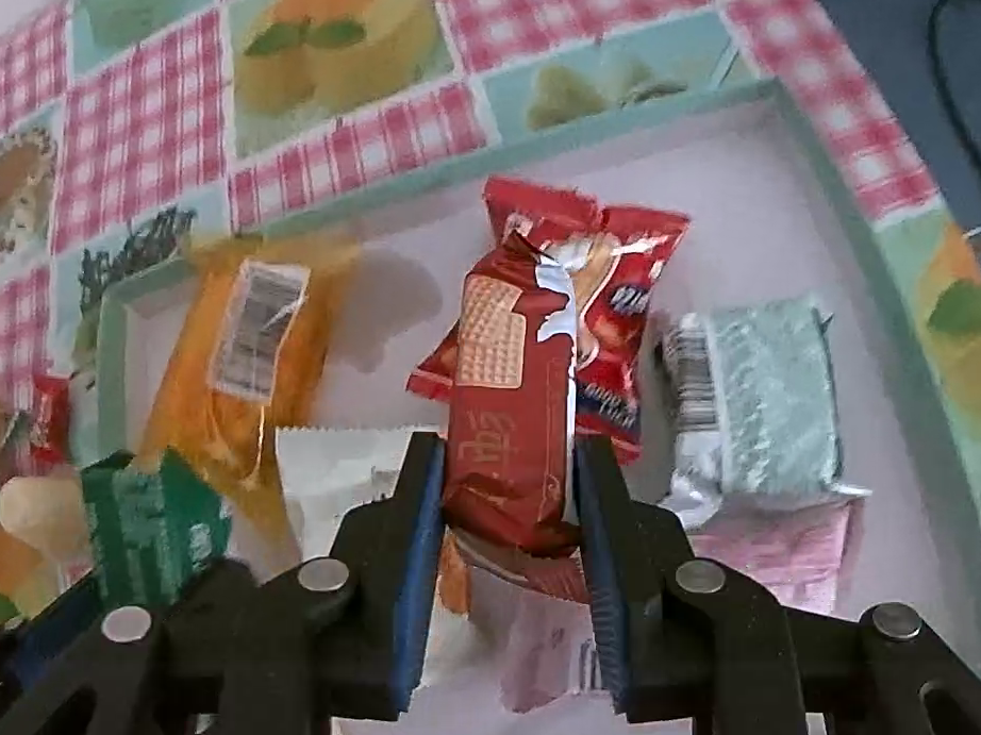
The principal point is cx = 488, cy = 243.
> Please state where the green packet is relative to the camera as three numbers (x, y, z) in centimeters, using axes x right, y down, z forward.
(-8.6, 6.2, 14.0)
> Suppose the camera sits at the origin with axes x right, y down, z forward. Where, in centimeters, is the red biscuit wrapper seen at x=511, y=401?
(0.2, 2.3, 11.8)
